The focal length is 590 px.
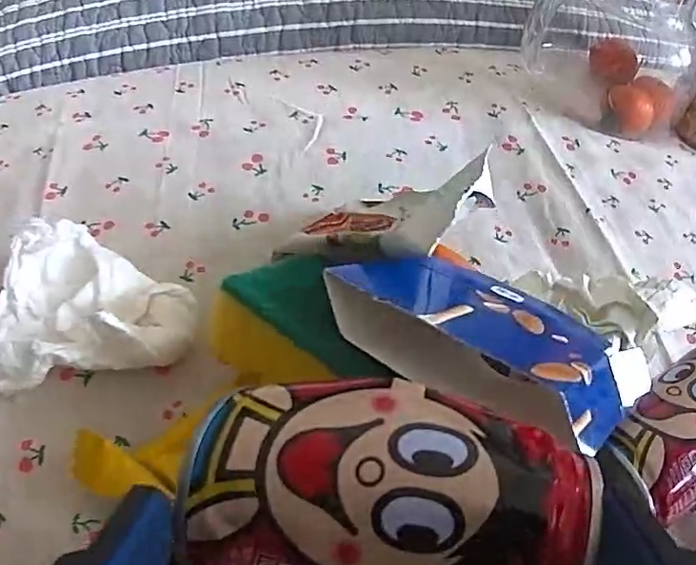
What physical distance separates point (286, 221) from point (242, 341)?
0.10m

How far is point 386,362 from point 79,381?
0.13 metres

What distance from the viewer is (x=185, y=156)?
0.32 m

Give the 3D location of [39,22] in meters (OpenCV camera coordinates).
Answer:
(-0.228, -0.197, 0.361)

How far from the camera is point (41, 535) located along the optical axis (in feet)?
0.59

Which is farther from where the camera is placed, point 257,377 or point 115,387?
point 115,387

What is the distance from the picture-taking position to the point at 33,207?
282 mm

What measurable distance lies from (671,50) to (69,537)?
0.44 metres

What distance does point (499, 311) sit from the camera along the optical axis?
0.610 ft

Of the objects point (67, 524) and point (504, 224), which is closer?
point (67, 524)

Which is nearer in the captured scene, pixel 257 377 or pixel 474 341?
pixel 474 341

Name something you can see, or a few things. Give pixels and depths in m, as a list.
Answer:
- crumpled white tissue (81, 311): 0.229 m

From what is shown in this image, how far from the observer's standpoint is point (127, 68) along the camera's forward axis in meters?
0.39

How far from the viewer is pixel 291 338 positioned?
188mm

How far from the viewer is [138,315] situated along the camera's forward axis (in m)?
0.23

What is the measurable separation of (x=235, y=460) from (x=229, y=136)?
9.91 inches

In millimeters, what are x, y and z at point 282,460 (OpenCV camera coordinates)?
(-13, 35, 111)

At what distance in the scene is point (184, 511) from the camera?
0.11 metres
